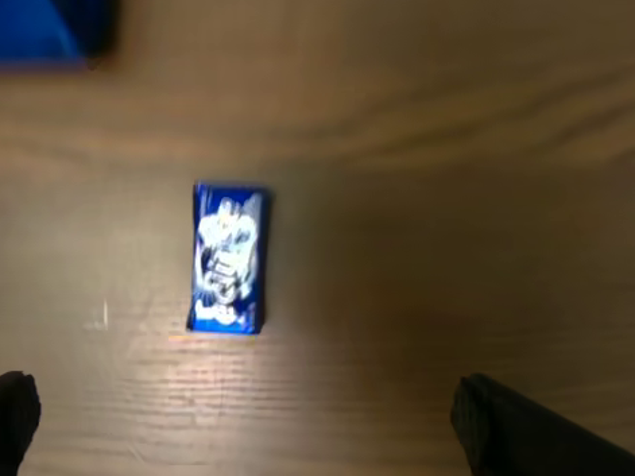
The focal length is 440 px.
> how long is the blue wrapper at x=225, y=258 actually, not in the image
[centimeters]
I'd guess 8 cm.
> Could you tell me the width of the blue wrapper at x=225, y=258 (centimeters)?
4 cm
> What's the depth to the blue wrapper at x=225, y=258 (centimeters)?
Looks like 22 cm.
